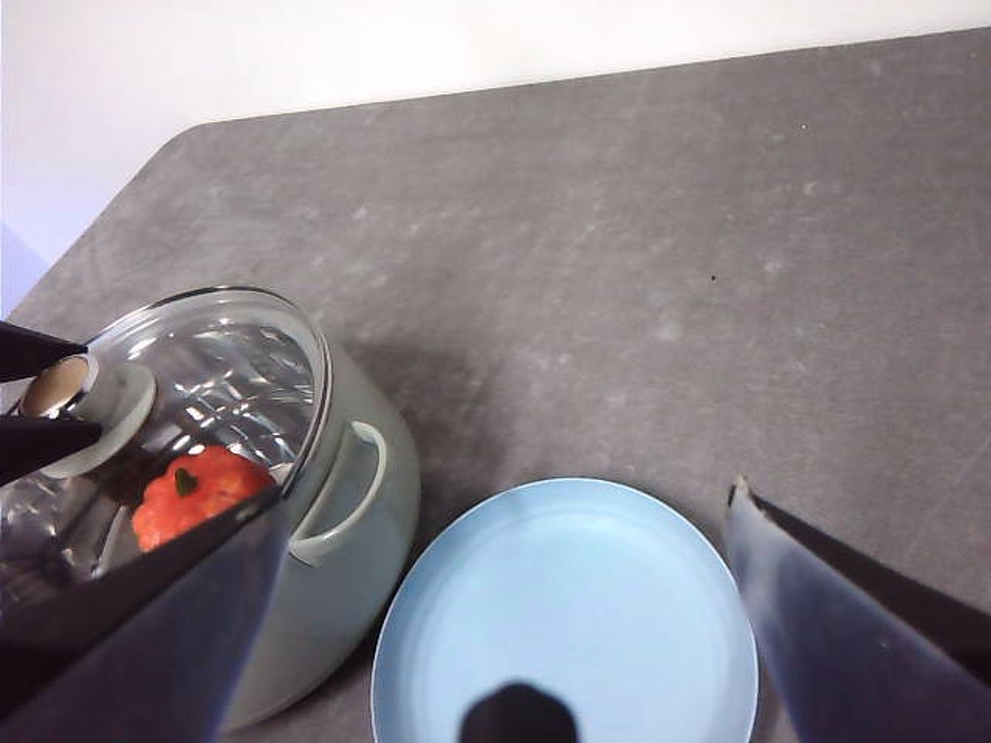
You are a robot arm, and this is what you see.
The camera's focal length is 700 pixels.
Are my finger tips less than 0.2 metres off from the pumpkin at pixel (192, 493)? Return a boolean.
false
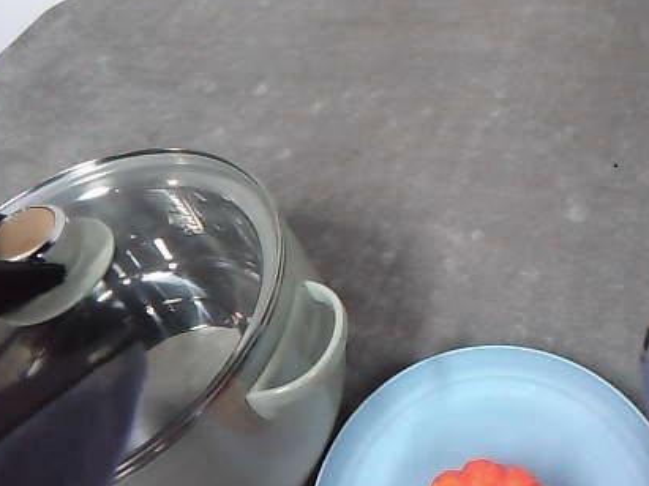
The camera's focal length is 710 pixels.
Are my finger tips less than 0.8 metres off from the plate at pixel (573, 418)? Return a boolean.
true
